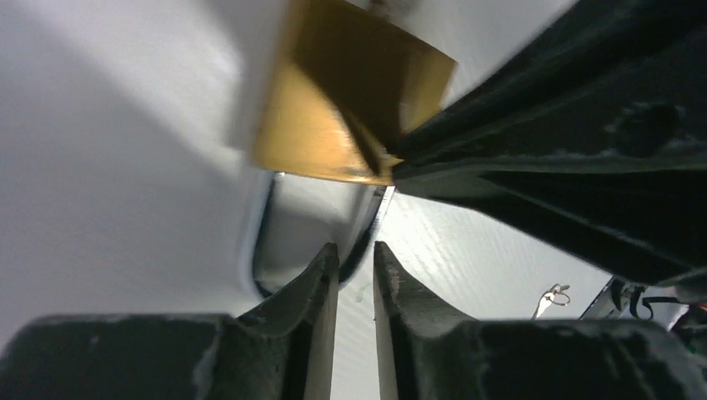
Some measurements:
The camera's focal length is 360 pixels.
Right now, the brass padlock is 2.7 inches from the gripper tips.
